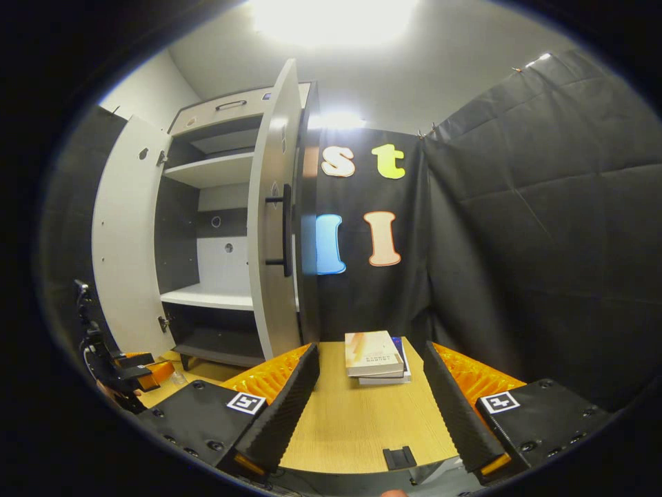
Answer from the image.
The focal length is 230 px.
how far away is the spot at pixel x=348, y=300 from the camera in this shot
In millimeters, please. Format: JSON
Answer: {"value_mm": 1035}
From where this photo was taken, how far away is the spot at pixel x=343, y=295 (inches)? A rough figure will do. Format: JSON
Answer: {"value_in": 41}
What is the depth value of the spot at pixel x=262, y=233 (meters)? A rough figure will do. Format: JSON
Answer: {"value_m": 0.29}
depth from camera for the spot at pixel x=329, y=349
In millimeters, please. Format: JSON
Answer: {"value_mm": 862}
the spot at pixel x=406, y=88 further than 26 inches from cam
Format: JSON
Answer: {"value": true}
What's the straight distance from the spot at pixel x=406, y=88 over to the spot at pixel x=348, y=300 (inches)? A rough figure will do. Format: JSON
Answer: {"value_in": 86}
